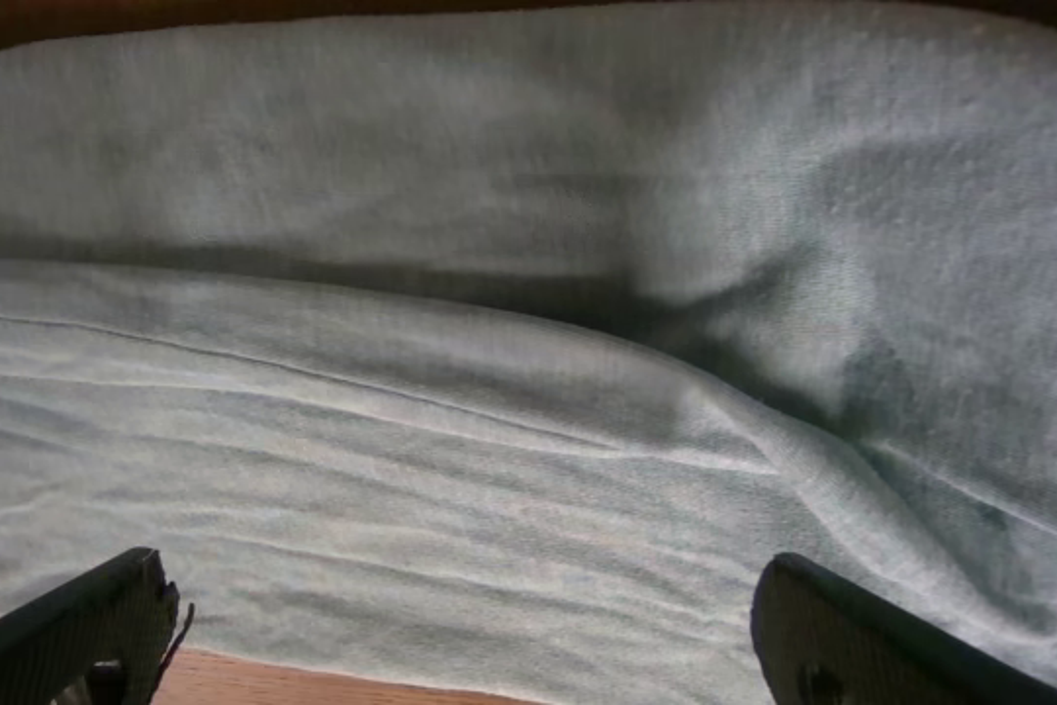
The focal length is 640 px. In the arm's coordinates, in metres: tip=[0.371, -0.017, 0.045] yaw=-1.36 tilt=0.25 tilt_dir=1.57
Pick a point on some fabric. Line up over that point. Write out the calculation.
Fabric: pixel (478, 320)
Where the gripper would land: (522, 418)
Offset right in the image ≈ -0.010 m
Offset up in the image ≈ 0.023 m
Image right, in the arm's axes = (cos(yaw), sin(yaw)) = (cos(-1.36), sin(-1.36)) = (0.209, -0.978)
Image up, in the arm's axes = (-sin(yaw), cos(yaw)) = (0.978, 0.209)
Move = offset right · image right + offset up · image up = -0.010 · (0.209, -0.978) + 0.023 · (0.978, 0.209) = (0.020, 0.015) m
Target = tip + move = (0.371, -0.017) + (0.020, 0.015) = (0.391, -0.002) m
Length of the move = √(0.020² + 0.015²) = 0.025 m
Lined up already (within 0.02 m)? 0.025 ≥ 0.02, so no
